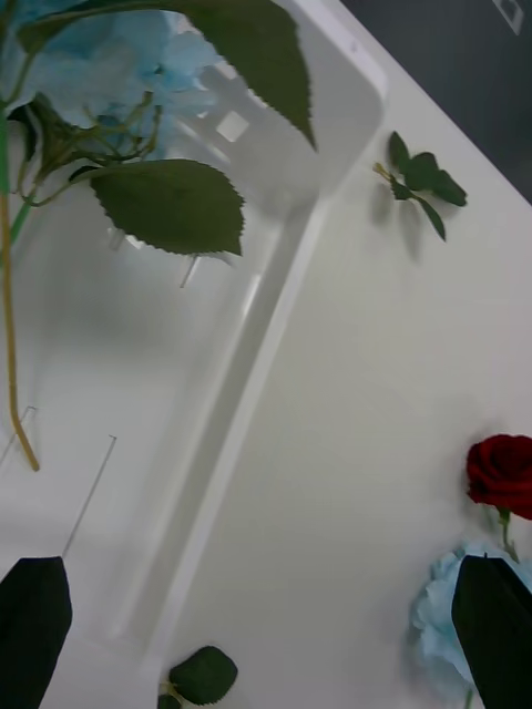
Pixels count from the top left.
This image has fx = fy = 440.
- Measured from the camera, is the surface at [325, 322] farther than the surface at [410, 201]? True or false?
= false
- Distance of the surface at [80, 50] from the lens? Report lengths in cm. Just the number.
= 15.7
- Depth order question: does the surface at [20, 52] come after the surface at [284, 244] going away from the camera? True or false?
= false
- Which one is more in the foreground, the surface at [102, 369] or the surface at [377, 691]?
= surface at [102, 369]
- If you measured straight from the surface at [410, 201] to the surface at [284, 244] with a ruler, what would you get? Report lengths in cm. Just the number.
= 18.4
- Estimate the real-world distance between the surface at [20, 52] and the surface at [80, 50]. Report lengths in cm. Just the number.
= 2.0
